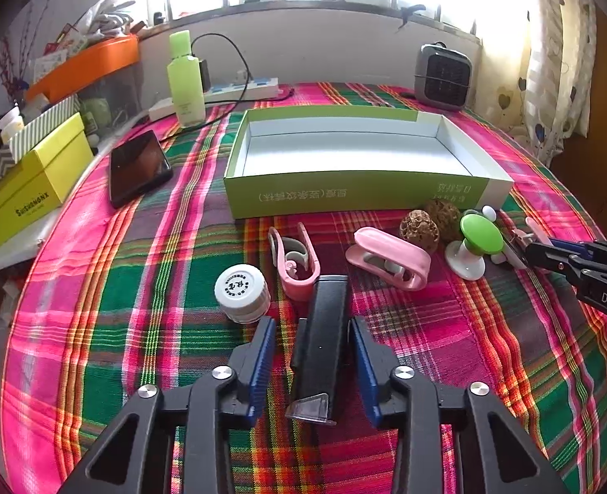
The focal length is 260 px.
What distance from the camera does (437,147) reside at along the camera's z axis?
0.263 m

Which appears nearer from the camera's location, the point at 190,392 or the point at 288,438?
the point at 190,392

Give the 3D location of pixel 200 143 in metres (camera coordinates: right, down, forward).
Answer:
(-0.128, -0.129, 0.279)

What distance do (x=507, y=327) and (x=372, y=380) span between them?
11.6cm

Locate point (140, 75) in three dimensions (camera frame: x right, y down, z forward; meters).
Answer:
(-0.419, -0.444, 0.441)

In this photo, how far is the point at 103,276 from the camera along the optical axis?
151 millimetres

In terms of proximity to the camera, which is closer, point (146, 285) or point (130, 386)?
point (130, 386)

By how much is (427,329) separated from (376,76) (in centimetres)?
67.0

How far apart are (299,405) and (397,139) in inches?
11.31

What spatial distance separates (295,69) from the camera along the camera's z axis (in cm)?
52.4

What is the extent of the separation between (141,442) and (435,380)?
0.127 meters

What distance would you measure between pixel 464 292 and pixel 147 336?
0.642 feet

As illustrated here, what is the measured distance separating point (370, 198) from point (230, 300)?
11.7cm

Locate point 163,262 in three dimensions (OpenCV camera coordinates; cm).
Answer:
(-9.8, 1.0, 15.8)

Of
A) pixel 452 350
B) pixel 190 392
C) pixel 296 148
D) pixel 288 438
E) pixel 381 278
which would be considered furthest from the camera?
pixel 296 148

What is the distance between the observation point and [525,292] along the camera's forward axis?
5.18 inches

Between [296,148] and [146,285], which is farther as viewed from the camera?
[296,148]

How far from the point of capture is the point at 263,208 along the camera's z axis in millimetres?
174

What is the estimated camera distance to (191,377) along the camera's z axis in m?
0.108

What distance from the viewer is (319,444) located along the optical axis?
87mm

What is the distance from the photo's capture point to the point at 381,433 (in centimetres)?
8.9

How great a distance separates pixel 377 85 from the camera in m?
0.486

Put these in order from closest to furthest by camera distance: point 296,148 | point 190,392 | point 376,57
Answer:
1. point 190,392
2. point 296,148
3. point 376,57
